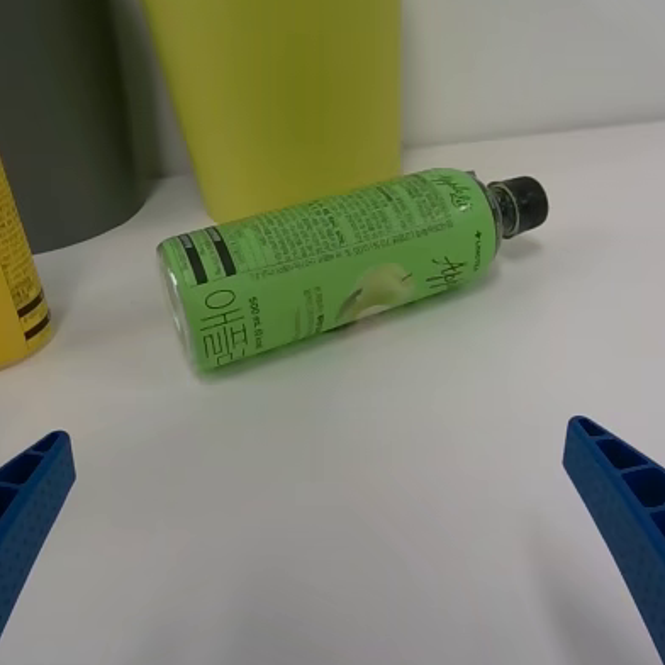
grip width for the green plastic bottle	6 centimeters
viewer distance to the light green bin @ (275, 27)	41 centimeters
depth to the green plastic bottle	30 centimeters
